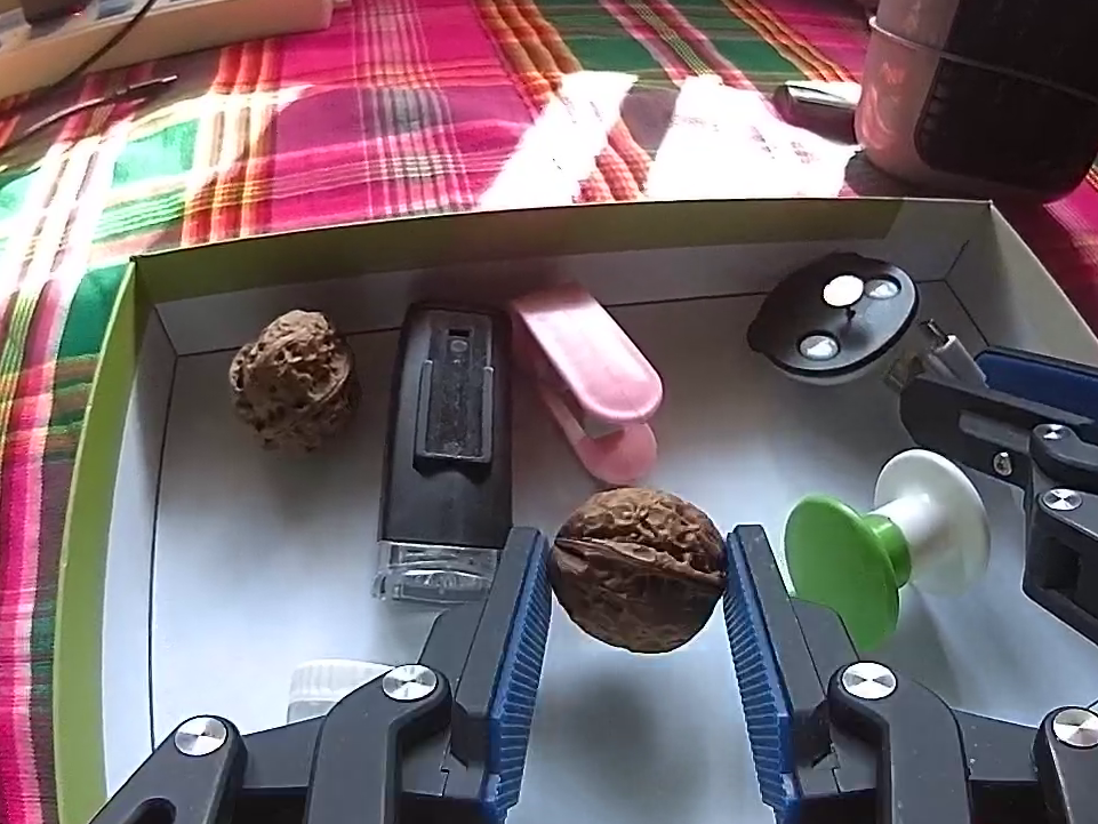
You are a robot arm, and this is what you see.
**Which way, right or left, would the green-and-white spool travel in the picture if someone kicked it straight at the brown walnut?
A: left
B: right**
A

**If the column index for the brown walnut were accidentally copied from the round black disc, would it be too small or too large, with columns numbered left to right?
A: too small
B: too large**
B

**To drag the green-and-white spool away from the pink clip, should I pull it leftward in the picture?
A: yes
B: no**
B

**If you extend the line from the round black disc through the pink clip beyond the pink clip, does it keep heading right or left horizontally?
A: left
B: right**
A

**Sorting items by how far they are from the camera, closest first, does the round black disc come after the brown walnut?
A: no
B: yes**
B

